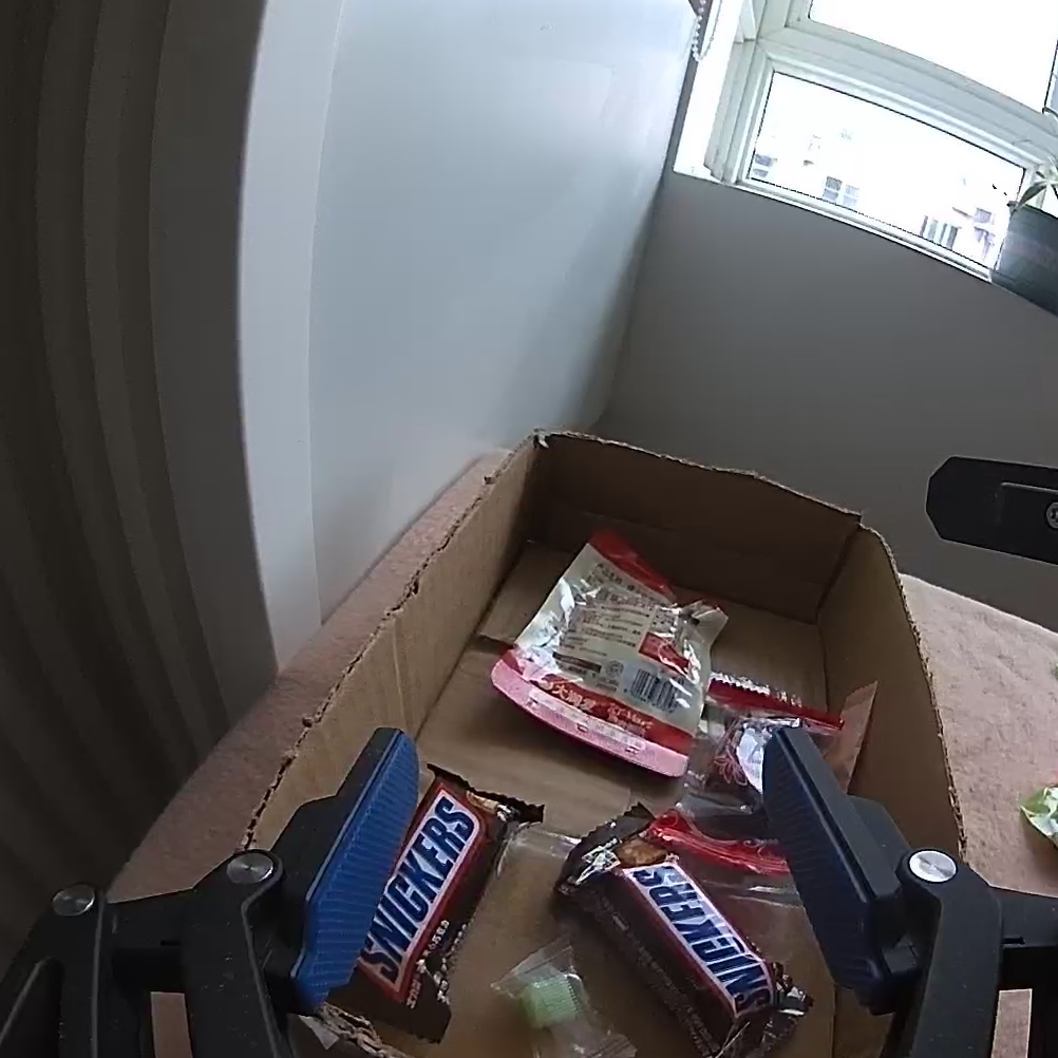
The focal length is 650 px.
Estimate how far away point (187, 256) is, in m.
0.140
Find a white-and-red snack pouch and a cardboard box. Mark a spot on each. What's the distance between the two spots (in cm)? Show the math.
White-and-red snack pouch: at (611, 660), depth ≈ 24.8 cm
Cardboard box: at (805, 584), depth ≈ 30.9 cm
Gap across the image ≈ 10.1 cm
Depth gap = 30.9 - 24.8 = 6.1 cm
Total distance = sqrt(gap across the image^2 + depth gap^2) = sqrt(10.1^2 + 6.1^2) = 11.8 cm
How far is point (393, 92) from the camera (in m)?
0.175
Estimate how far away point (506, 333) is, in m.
0.388
